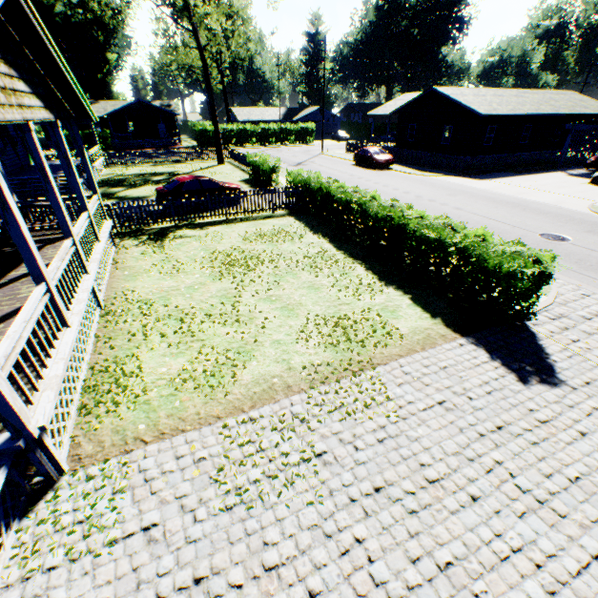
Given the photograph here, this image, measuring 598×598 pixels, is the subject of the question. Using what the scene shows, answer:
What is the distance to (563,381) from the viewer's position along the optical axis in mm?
6105

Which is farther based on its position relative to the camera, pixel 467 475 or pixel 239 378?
pixel 239 378

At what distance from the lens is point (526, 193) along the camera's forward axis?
65.0 feet

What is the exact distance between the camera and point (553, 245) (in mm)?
12231

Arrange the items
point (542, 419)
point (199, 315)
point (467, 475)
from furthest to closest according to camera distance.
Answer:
point (199, 315), point (542, 419), point (467, 475)

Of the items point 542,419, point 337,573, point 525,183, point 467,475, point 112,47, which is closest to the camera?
point 337,573

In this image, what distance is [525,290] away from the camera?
692 cm

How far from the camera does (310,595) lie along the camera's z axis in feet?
11.3

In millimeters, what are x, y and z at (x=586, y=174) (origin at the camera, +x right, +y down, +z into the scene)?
(24747, -10782, 26144)

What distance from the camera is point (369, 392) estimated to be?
5818mm

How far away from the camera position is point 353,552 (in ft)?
12.4

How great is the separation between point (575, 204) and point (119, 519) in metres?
24.1

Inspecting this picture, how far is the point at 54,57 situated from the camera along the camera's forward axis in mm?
7189

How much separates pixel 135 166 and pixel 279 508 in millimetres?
36315

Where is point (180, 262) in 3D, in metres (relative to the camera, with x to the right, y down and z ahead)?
(-4.31, -1.32, 11.10)

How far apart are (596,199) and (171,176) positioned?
30.6m

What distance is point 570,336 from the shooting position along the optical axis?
7.28 m

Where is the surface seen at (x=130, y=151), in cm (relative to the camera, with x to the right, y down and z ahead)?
(-2497, -2185, 4502)

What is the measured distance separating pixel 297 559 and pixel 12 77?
947 centimetres

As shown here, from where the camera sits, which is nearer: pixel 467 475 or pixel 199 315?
pixel 467 475

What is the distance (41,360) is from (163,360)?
220 cm

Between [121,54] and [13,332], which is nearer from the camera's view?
[13,332]

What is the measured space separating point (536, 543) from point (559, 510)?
0.66 metres
